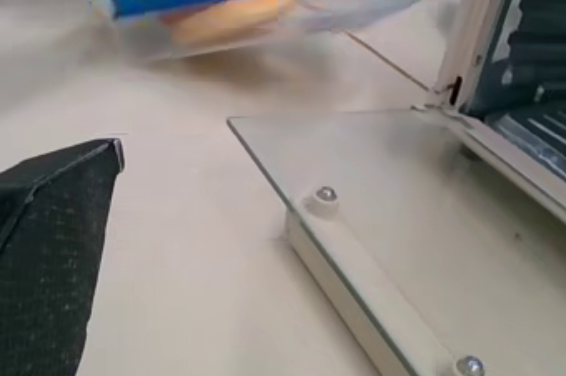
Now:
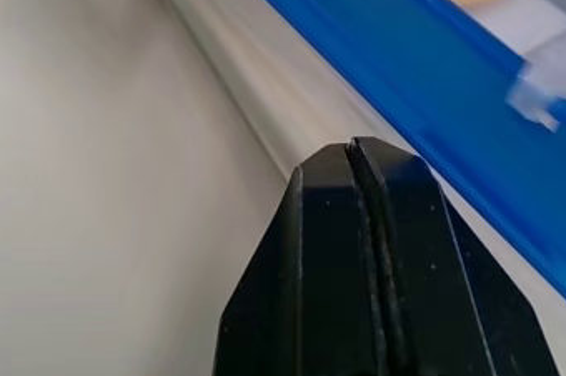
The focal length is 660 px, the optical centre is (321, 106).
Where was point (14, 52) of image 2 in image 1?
[210, 293]
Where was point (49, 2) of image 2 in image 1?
[229, 261]
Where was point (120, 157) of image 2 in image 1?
[289, 373]
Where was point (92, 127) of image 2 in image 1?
[268, 350]
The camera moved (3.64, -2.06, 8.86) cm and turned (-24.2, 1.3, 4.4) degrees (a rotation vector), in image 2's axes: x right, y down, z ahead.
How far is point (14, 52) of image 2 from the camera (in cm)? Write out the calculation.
In image 1: (210, 293)
Lens distortion: small
Without the rotation = (210, 293) rotated by (24.2, -1.3, -4.4) degrees = (202, 18)
Disparity in x = 202 - 14 = 188 px
Pixels from centre = 202 - 321 = -119 px
Depth = (focal length * move right - pixels from centre * move ahead) / disparity = (660 * 3.64 - (-119) * 8.86) / 188 = (2402.4 - (-1054.34)) / 188 = 3456.74 / 188 = 18.4 cm
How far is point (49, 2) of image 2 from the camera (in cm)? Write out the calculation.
In image 1: (229, 261)
Lens distortion: small
Without the rotation = (229, 261) rotated by (24.2, -1.3, -4.4) degrees = (216, -15)
Disparity in x = 216 - 49 = 167 px
Pixels from centre = 216 - 321 = -105 px
Depth = (focal length * move right - pixels from centre * move ahead) / disparity = (660 * 3.64 - (-105) * 8.86) / 167 = (2402.4 - (-930.3)) / 167 = 3332.7 / 167 = 20.0 cm
